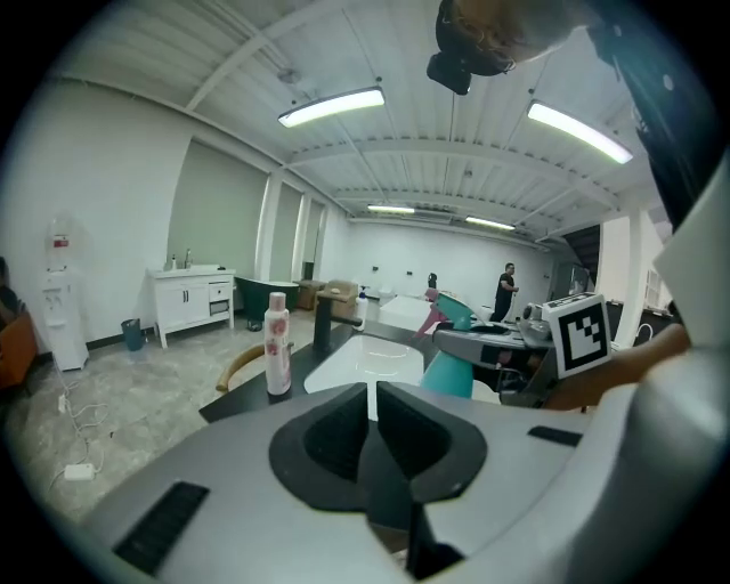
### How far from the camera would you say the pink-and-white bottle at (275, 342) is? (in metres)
approx. 0.302 m

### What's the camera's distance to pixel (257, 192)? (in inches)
approx. 95.9 in

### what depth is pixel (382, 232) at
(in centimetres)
approx. 467.4 cm

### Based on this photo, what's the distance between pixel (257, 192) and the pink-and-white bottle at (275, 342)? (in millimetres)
approx. 3310 mm

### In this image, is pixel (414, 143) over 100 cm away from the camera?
yes

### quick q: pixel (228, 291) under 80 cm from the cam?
no

